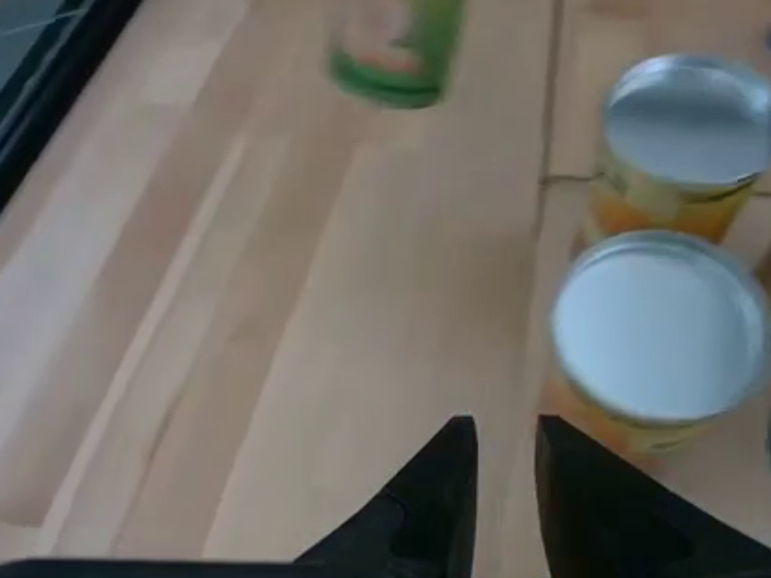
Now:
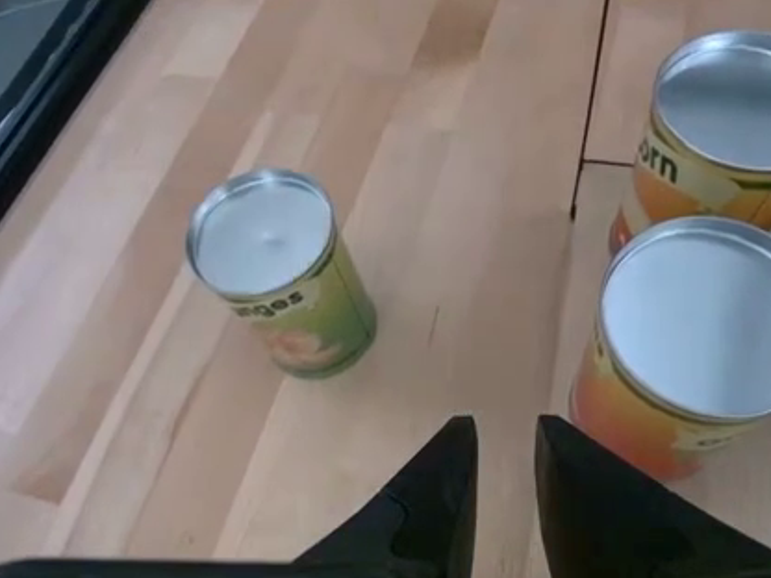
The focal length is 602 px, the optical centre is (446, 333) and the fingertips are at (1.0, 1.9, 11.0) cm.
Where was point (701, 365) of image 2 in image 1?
[651, 372]
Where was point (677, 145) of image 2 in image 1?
[625, 163]
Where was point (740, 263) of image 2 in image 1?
[685, 274]
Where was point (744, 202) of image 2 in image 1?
[691, 215]
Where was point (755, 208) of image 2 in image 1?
[702, 220]
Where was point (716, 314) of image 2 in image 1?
[662, 323]
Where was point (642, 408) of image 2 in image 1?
[594, 415]
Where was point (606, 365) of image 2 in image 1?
[560, 376]
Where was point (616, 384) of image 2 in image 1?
[568, 393]
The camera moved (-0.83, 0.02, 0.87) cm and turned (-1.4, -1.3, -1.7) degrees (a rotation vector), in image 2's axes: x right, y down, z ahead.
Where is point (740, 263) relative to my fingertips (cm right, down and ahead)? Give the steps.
Same point in image 1: (685, 274)
Lens distortion: small
With the camera's turn undone = (685, 274) rotated by (1.4, 1.3, 1.7) degrees = (703, 266)
Shift in x = 703 − 740 = -37 px
Pixels from centre = 703 − 446 = 257 px
Depth = (focal length × move right − pixels from centre × move ahead) ÷ shift = (602 × (-0.83) − 257 × 0.87) ÷ (-37) = (-499.66 − 223.59) ÷ (-37) = -723.25 ÷ (-37) = 19.5 cm
Right of the camera = (x − centre x) × depth ÷ focal length = (740 − 446) × 19.5 ÷ 602 = 9.5 cm
Down from the camera = (y − centre y) × depth ÷ focal length = (263 − 333) × 19.5 ÷ 602 = -2.3 cm
From the fingertips = (right, down, depth) − fingertips = (9.5, -2.3, 19.5) − (1.0, 1.9, 11.0) = (8.5, -4.2, 8.5) cm
Would the fingertips close on that exact spot? no
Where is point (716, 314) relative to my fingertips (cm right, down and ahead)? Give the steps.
Same point in image 1: (662, 323)
Lens distortion: small
With the camera's turn undone = (662, 323) rotated by (1.4, 1.3, 1.7) degrees = (678, 315)
Shift in x = 678 − 716 = -38 px
Pixels from centre = 678 − 446 = 232 px
Depth = (focal length × move right − pixels from centre × move ahead) ÷ shift = (602 × (-0.83) − 232 × 0.87) ÷ (-38) = (-499.66 − 201.84) ÷ (-38) = -701.5 ÷ (-38) = 18.5 cm
Right of the camera = (x − centre x) × depth ÷ focal length = (716 − 446) × 18.5 ÷ 602 = 8.3 cm
Down from the camera = (y − centre y) × depth ÷ focal length = (314 − 333) × 18.5 ÷ 602 = -0.6 cm
From the fingertips = (right, down, depth) − fingertips = (8.3, -0.6, 18.5) − (1.0, 1.9, 11.0) = (7.3, -2.5, 7.5) cm
Would the fingertips close on that exact spot? no
